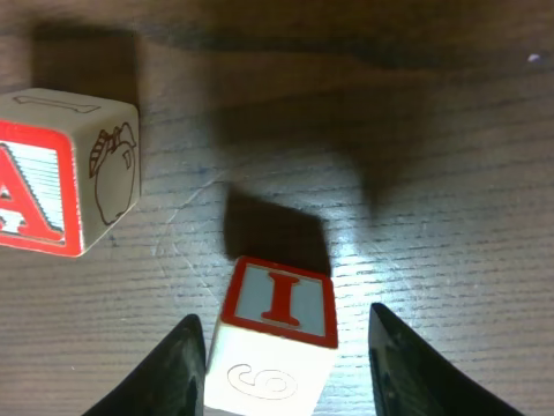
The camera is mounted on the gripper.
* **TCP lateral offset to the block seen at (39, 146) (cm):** left by 4.5
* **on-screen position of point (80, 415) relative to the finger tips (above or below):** below
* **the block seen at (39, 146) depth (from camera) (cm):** 7.2
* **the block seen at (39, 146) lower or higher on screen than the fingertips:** higher
